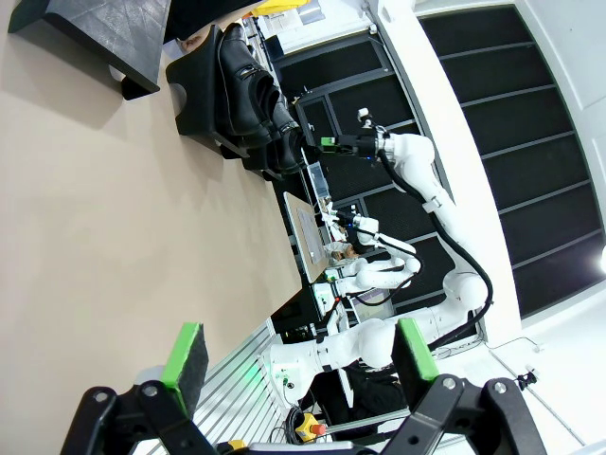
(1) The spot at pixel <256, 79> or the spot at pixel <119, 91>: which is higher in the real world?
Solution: The spot at pixel <256, 79> is higher.
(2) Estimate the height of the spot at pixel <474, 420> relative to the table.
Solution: Its height is 28.3 centimeters.
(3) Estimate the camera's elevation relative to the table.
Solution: The camera is at 25.8 centimeters.
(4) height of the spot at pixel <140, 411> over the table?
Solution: It's 16.8 centimeters up.
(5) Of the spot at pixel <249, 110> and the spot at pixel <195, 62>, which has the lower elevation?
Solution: The spot at pixel <195, 62> is lower.
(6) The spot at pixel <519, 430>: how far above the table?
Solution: It's 29.5 centimeters up.
